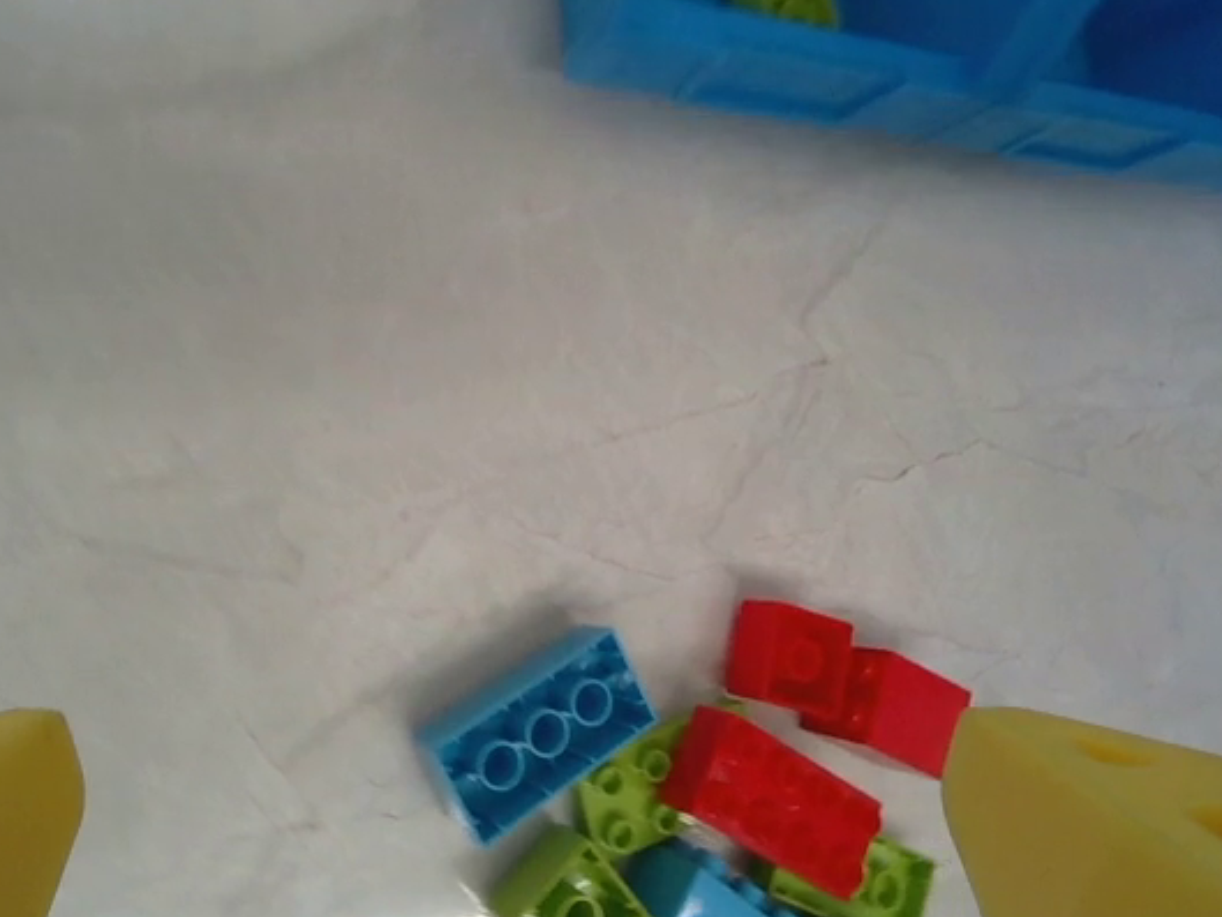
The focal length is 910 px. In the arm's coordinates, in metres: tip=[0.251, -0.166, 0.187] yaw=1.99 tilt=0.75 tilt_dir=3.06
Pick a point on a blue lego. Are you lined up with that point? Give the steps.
Blue lego: pixel (513, 744)
Where the gripper would land if lowered straight down: (247, 653)
Error right in the picture ≈ 0.069 m
Error up in the picture ≈ -0.025 m
Picture right, in the arm's axes = (cos(yaw), sin(yaw)) = (cos(1.99), sin(1.99)) = (-0.407, 0.913)
Picture up, in the arm's axes = (-sin(yaw), cos(yaw)) = (-0.913, -0.407)
Move = error right * picture right + error up * picture up = 0.069 * (-0.407, 0.913) + (-0.025) * (-0.913, -0.407) = (-0.005, 0.073) m
Target = tip + move = (0.251, -0.166) + (-0.005, 0.073) = (0.246, -0.093) m
Distance to move = sqrt((-0.005)^2 + 0.073^2) = 0.073 m
Lined up (within 0.02 m)? 0.073 >= 0.02, so no
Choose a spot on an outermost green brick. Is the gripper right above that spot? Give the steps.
Outermost green brick: pixel (567, 906)
Where the gripper would land if lowered straight down: (247, 653)
Error right in the picture ≈ 0.085 m
Error up in the picture ≈ -0.070 m
Picture right, in the arm's axes = (cos(yaw), sin(yaw)) = (cos(1.99), sin(1.99)) = (-0.407, 0.913)
Picture up, in the arm's axes = (-sin(yaw), cos(yaw)) = (-0.913, -0.407)
Move = error right * picture right + error up * picture up = 0.085 * (-0.407, 0.913) + (-0.070) * (-0.913, -0.407) = (0.029, 0.106) m
Target = tip + move = (0.251, -0.166) + (0.029, 0.106) = (0.280, -0.060) m
Distance to move = sqrt(0.029^2 + 0.106^2) = 0.110 m
Lined up (within 0.02 m)? 0.110 >= 0.02, so no
